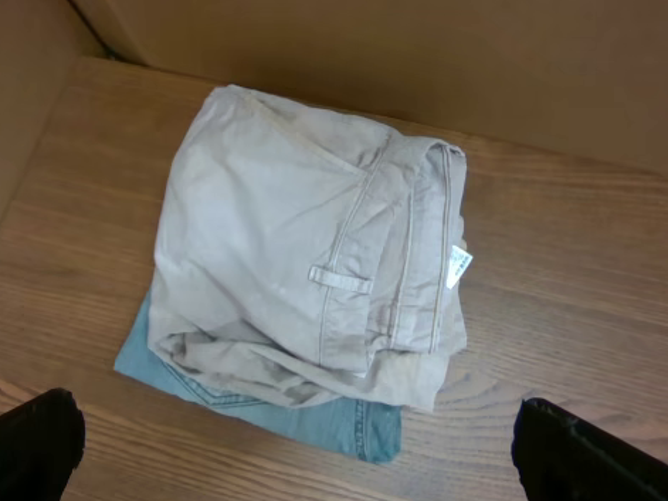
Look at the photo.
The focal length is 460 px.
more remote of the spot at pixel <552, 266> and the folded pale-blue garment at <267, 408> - the spot at pixel <552, 266>
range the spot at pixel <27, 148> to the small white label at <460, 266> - 47.5 cm
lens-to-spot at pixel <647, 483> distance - 6.5 cm
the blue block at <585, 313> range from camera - no blue block in view
